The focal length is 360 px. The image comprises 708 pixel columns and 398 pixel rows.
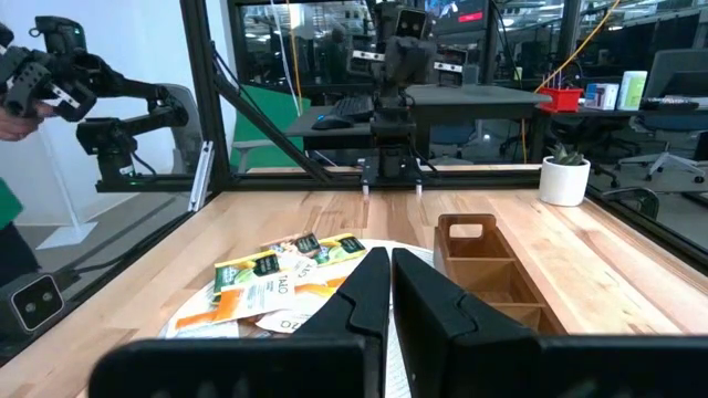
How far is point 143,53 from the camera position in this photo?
2.964m

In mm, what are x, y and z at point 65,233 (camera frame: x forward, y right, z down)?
(2584, -2147, 233)

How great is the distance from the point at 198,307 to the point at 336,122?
2.581 ft

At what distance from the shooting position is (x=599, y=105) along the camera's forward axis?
225.7 centimetres

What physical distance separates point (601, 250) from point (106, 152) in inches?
36.09

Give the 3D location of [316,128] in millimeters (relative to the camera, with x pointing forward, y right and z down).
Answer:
(1058, -130, -215)

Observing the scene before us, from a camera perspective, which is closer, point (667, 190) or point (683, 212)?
point (683, 212)

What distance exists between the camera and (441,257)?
38.6cm

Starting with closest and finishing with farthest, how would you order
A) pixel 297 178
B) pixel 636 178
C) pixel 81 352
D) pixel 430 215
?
pixel 81 352 → pixel 430 215 → pixel 297 178 → pixel 636 178

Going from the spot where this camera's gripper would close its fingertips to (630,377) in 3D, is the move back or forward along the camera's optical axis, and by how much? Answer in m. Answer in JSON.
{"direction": "back", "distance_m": 0.073}

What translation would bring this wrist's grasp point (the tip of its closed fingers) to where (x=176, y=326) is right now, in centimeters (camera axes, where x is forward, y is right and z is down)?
(24.3, -19.3, 10.5)

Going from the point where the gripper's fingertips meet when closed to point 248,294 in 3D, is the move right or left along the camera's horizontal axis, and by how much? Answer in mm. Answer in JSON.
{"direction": "left", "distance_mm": 130}

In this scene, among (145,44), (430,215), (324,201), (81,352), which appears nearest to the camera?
(81,352)

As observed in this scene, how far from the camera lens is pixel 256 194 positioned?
74.5 cm

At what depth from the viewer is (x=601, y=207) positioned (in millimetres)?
622

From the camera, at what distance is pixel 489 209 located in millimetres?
628

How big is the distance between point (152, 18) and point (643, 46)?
14.684ft

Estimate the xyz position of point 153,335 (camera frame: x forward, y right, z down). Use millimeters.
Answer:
(354, -207, 133)

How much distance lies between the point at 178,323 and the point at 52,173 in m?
2.950

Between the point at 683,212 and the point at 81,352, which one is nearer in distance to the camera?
the point at 81,352

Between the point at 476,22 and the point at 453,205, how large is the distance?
2.452 ft

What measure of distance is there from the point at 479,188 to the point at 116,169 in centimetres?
76.6

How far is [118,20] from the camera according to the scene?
273.8 cm

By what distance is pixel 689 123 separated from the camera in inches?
94.83

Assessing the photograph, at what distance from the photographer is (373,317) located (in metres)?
0.064

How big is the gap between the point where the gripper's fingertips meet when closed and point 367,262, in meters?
0.019

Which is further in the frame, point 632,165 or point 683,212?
point 632,165
